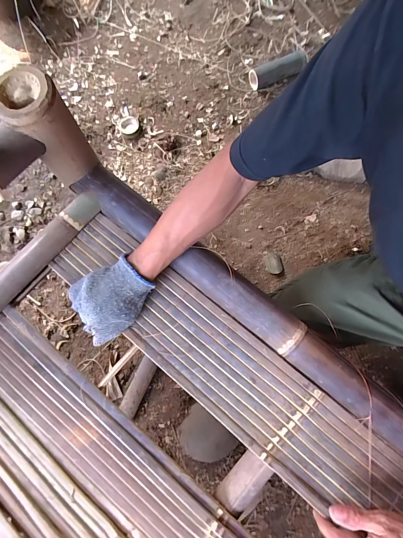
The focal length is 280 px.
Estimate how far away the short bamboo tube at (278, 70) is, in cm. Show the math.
Endpoints: (249, 83), (308, 56)
True span ≈ 20.6 cm
Apparent span = √((308 - 249)² + (83 - 56)²) = 65 px
Distance = focal length · true span / apparent span = 280 · 20.6 / 65 = 88.7 cm
